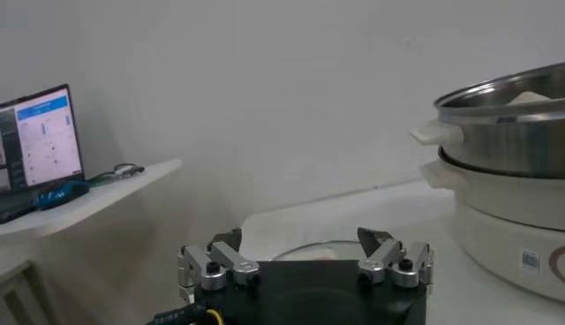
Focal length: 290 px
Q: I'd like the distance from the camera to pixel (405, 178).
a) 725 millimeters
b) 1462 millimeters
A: a)
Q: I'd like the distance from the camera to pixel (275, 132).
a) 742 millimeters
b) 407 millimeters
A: a)
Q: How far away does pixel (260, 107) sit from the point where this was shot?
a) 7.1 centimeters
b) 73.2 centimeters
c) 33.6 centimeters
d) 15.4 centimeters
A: b)
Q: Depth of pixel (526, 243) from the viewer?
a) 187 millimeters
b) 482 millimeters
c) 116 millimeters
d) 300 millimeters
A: d)
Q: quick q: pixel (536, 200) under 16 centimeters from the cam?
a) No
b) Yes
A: a)
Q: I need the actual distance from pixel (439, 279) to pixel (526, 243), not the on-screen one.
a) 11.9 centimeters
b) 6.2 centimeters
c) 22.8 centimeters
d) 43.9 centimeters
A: a)
